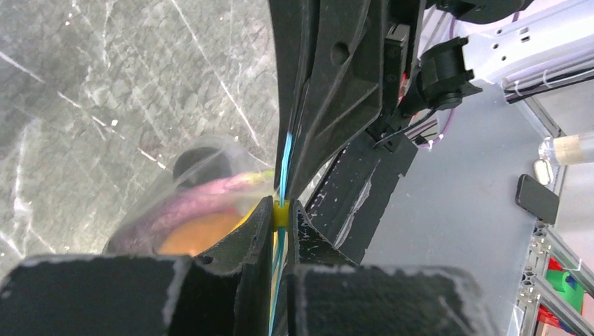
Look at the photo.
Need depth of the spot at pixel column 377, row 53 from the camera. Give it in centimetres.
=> It's about 14.7 cm away.
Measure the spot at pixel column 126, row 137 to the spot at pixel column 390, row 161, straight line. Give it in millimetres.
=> I'd say 392 mm.
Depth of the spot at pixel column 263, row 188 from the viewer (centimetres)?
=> Its depth is about 39.8 cm.
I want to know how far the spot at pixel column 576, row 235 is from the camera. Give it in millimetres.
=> Roughly 706 mm.
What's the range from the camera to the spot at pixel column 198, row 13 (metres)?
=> Close to 0.405 m.
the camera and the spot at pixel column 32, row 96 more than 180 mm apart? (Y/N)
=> Y
